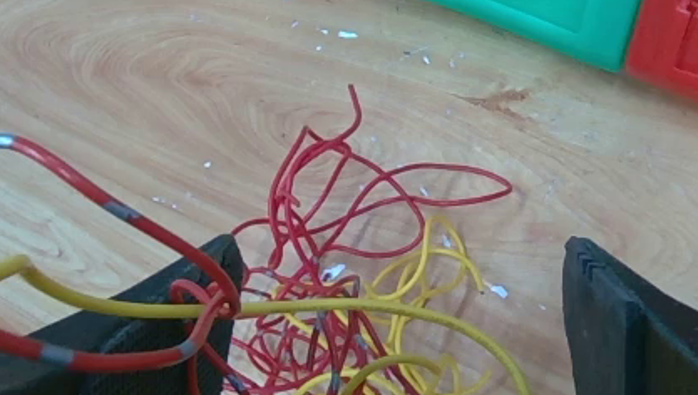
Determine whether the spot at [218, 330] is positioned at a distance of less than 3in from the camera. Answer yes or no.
No.
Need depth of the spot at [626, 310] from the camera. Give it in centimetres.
10.4cm.
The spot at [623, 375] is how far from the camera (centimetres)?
10.5cm.
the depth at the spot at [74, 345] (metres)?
0.095m.
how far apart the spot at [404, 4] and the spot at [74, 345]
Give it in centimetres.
22.9cm.
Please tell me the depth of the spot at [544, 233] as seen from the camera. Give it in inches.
9.5in.
